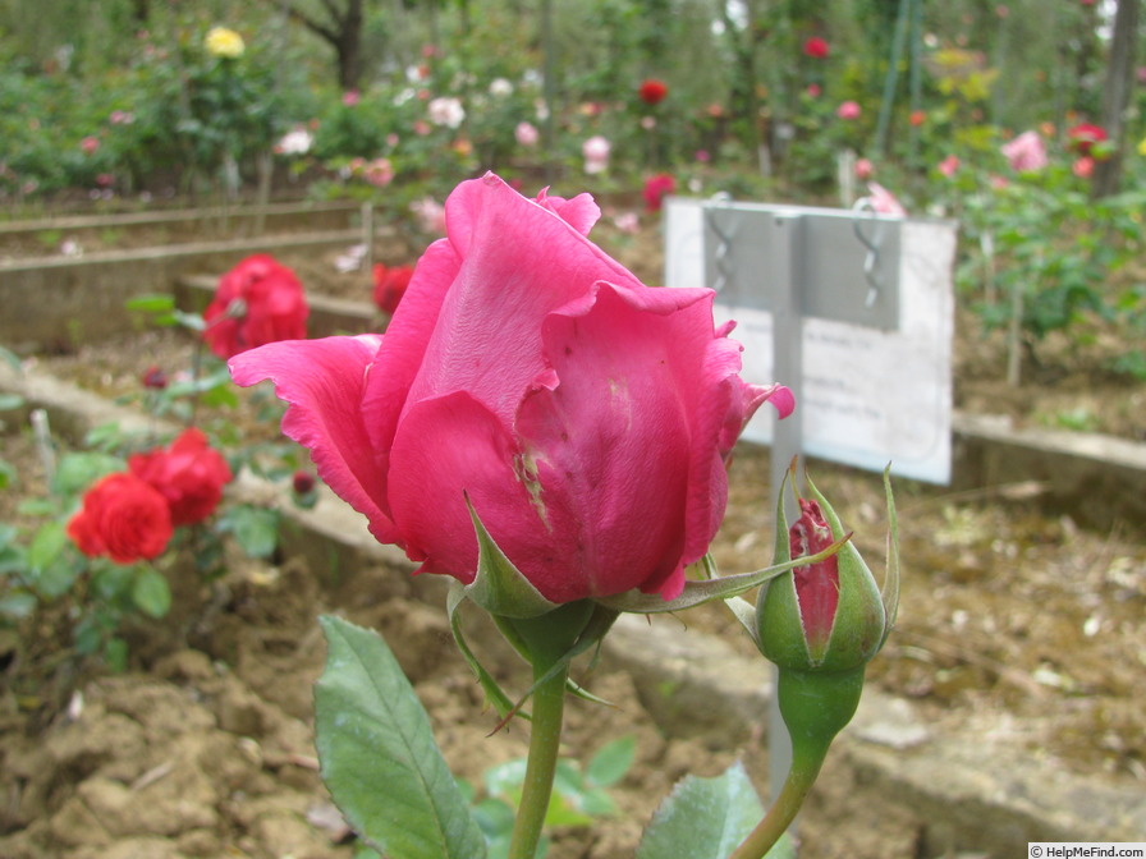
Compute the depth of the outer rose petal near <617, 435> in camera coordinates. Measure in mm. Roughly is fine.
209 mm.
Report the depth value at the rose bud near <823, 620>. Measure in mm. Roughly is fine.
226 mm.
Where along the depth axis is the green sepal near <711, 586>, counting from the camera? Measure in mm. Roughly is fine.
214 mm.
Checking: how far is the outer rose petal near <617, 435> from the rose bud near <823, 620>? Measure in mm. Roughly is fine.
44 mm.
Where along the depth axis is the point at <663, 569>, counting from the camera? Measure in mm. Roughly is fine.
220 mm.
